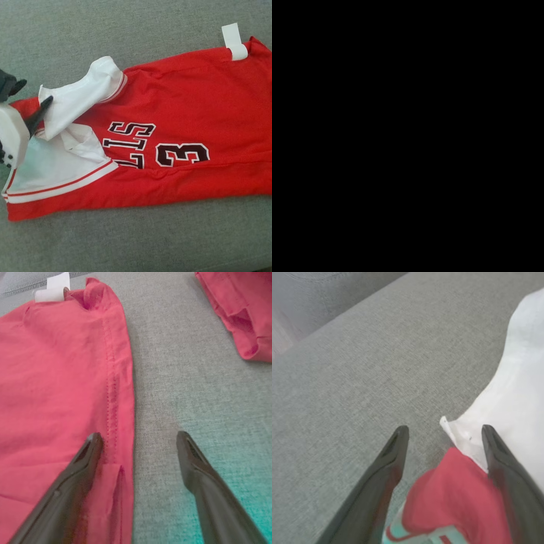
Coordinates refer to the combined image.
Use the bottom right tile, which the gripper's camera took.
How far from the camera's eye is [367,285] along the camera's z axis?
0.334 meters

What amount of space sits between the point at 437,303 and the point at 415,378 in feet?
0.298

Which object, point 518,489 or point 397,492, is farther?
point 397,492

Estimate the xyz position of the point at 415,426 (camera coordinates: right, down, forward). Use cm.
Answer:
(0.5, 1.2, 12.9)

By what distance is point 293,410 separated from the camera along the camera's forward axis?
0.163 m

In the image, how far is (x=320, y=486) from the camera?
0.128 metres

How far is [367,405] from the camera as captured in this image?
0.480 ft

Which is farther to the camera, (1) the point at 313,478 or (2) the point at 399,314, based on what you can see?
(2) the point at 399,314

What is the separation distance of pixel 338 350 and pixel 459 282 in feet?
0.462

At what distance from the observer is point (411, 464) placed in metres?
0.119

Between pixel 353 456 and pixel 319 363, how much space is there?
100 millimetres

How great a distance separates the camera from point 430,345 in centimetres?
15.7

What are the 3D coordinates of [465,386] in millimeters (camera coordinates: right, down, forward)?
(43, -16, 132)

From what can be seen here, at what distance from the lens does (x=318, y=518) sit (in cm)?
12.0

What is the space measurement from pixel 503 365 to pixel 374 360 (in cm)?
10.5

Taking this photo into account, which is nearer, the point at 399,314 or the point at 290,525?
the point at 290,525

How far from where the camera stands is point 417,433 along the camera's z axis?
0.127 m

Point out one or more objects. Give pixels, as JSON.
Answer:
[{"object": "red cuff", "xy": [448, 495]}]
